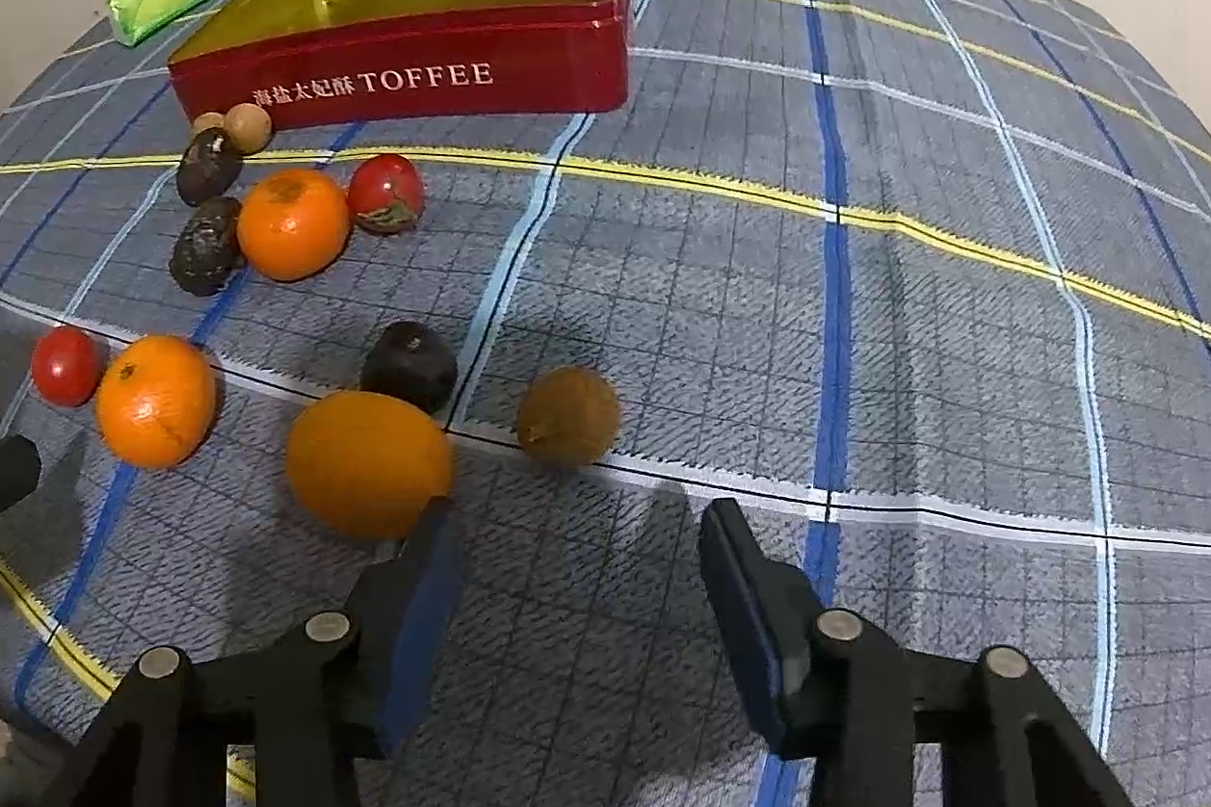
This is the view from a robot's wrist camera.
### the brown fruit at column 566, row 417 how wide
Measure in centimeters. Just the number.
2.5

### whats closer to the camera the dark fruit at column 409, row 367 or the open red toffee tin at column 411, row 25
dark fruit

